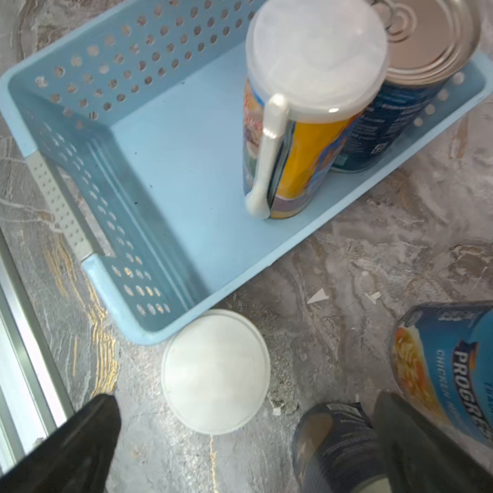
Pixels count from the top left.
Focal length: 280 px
> What move do the gripper fingers need, in their own frame, to reach the light blue basket at (124, 101)?
[A] right 12.3 cm, up 8.5 cm, forward 23.1 cm
[B] left 12.3 cm, down 8.5 cm, forward 23.1 cm
[C] right 12.3 cm, down 8.5 cm, forward 23.1 cm
[D] left 12.3 cm, up 8.5 cm, forward 23.1 cm
D
> Hey, is the blue-labelled soup can at (431, 27) within 50 cm of your fingertips right now?
[A] Yes
[B] No
A
